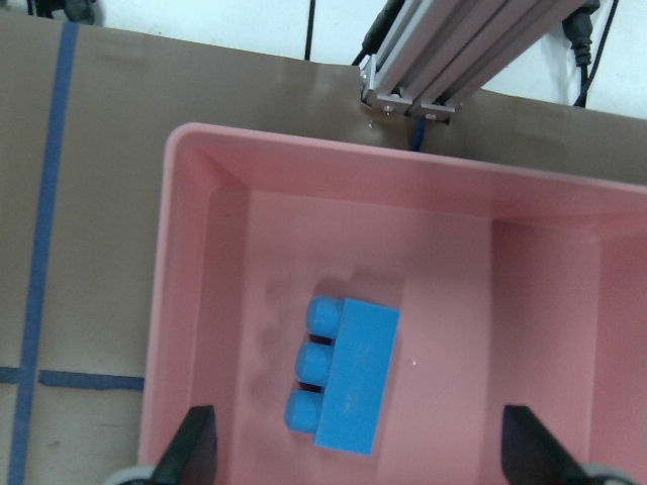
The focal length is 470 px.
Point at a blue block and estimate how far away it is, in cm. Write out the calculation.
Position in the image: (349, 369)
Edges: (325, 447), (357, 300)
Size in the image = √((357 - 325)² + (447 - 300)²) = 150 px
Physical size ≈ 9.4 cm
Distance = focal length · physical size / size in the image = 470 · 9.4 / 150 = 29.5 cm
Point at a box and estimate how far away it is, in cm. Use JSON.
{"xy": [513, 268], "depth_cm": 35.6}
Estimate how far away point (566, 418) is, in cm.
35.8
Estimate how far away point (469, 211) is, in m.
0.340
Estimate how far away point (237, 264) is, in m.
0.325
